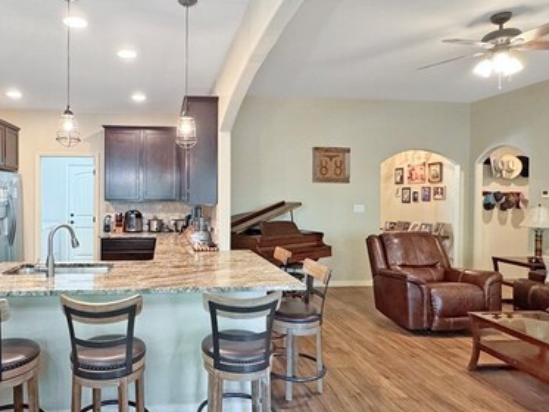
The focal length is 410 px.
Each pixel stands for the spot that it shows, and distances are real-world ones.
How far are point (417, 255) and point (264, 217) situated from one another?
6.47ft

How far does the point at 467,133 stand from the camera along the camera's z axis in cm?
734

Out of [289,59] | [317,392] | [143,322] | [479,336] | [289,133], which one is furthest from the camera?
[289,133]

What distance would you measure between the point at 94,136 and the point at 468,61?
5.08 meters

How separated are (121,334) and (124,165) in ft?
12.6

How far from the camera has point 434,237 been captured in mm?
5321

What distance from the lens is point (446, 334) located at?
4734 millimetres

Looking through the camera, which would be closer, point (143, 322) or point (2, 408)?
point (2, 408)

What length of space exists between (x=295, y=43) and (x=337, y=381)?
304cm

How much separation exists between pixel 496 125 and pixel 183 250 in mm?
5303

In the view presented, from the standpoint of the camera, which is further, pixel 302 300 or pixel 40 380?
pixel 302 300

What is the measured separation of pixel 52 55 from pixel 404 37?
10.9 feet

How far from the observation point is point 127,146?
5.68 meters

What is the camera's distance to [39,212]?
19.0 ft

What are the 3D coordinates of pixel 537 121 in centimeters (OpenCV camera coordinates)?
(342, -113, 625)

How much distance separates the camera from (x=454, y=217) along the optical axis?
740 centimetres

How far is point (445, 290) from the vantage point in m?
4.57

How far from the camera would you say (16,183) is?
16.8 feet

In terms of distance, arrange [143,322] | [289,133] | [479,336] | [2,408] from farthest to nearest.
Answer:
1. [289,133]
2. [479,336]
3. [143,322]
4. [2,408]

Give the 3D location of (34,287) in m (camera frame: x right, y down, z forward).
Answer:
(-1.37, 0.47, 2.09)

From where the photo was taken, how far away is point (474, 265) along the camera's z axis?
7.27m

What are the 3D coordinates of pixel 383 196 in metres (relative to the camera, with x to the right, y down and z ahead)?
(2.26, -0.21, 9.50)

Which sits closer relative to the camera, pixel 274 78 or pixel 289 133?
pixel 274 78
